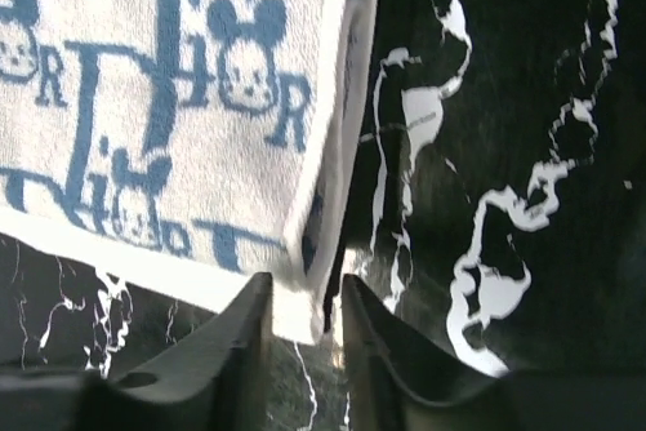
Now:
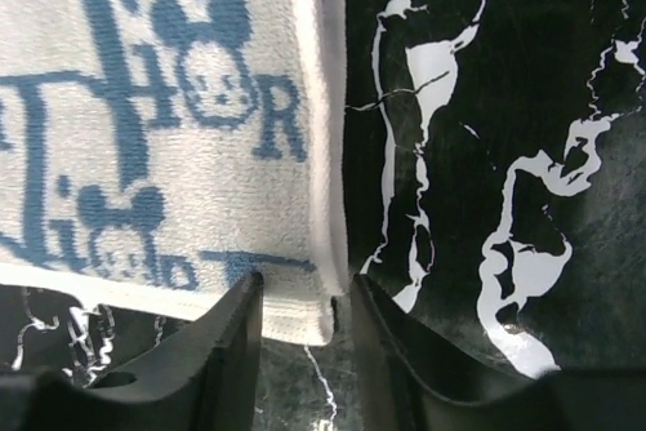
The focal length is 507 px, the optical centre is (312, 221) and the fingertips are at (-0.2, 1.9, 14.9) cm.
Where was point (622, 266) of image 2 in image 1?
[573, 297]
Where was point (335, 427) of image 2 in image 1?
[316, 425]
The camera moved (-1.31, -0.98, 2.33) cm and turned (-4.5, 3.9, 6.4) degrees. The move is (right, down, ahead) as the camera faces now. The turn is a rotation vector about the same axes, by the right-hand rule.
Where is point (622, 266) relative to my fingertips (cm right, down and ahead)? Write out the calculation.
Match in image 1: (573, 297)
Lens distortion: small
With the camera's turn undone = (573, 297) rotated by (4.5, -3.9, -6.4) degrees = (534, 229)
Disparity in x = 534 − 622 = -88 px
Pixels from centre = 534 − 312 = 222 px
Depth = (focal length × move right − pixels from centre × move ahead) ÷ disparity = (507 × (-1.31) − 222 × 2.33) ÷ (-88) = (-664.17 − 517.26) ÷ (-88) = -1181.43 ÷ (-88) = 13.4 cm
Right of the camera = (x − centre x) × depth ÷ focal length = (622 − 312) × 13.4 ÷ 507 = 8.2 cm
Down from the camera = (y − centre y) × depth ÷ focal length = (266 − 221) × 13.4 ÷ 507 = 1.2 cm
Offset = (right, down, depth) − fingertips = (8.2, 1.2, 13.4) − (-0.2, 1.9, 14.9) = (8.4, -0.7, -1.5) cm
Is that point where the fingertips would close? no
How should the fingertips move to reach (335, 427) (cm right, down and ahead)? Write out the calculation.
Match in image 1: (316, 425)
Lens distortion: small
With the camera's turn undone = (316, 425) rotated by (4.5, -3.9, -6.4) degrees = (302, 380)
Disparity in y = 380 − 427 = -47 px
Pixels from centre = 380 − 221 = 159 px
Depth = (focal length × move down − pixels from centre × move ahead) ÷ disparity = (507 × (-0.98) − 159 × 2.33) ÷ (-47) = (-496.86 − 370.47) ÷ (-47) = -867.33 ÷ (-47) = 18.5 cm
Right of the camera = (x − centre x) × depth ÷ focal length = (335 − 312) × 18.5 ÷ 507 = 0.8 cm
Down from the camera = (y − centre y) × depth ÷ focal length = (427 − 221) × 18.5 ÷ 507 = 7.5 cm
Offset = (right, down, depth) − fingertips = (0.8, 7.5, 18.5) − (-0.2, 1.9, 14.9) = (1.0, 5.6, 3.6) cm
Is that point where the fingertips would close? no
